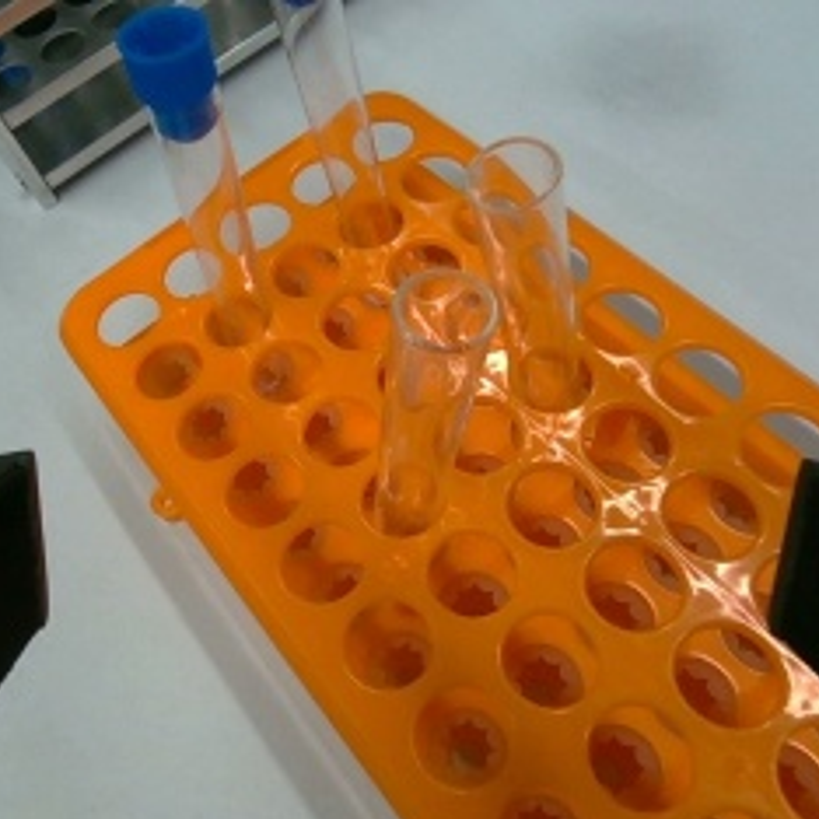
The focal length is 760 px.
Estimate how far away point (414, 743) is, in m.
0.144
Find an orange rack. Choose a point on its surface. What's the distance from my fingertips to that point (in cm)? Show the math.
Where the fingertips would meet: at (388, 464), depth ≈ 11.2 cm
Orange rack: at (554, 680), depth ≈ 15.1 cm
Ahead = object depth − fingertip depth = 15.1 − 11.2 = 3.9 cm
Right of the fingertips ≈ 3.6 cm
Down from the fingertips ≈ 4.5 cm
Distance = √(ahead² + right² + down²) = √(3.9² + 3.6² + 4.5²) = 7.0 cm
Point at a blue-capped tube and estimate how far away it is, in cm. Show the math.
Location: (341, 103)
Opposite edges: (312, 127), (366, 111)
Size in the image = √((366 − 312)² + (127 − 111)²) = 56 px
True size ≈ 1.3 cm
Depth = focal length × true size / size in the image = 760 × 1.3 / 56 = 17.6 cm
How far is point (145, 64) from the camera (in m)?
0.130
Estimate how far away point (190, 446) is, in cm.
18.5
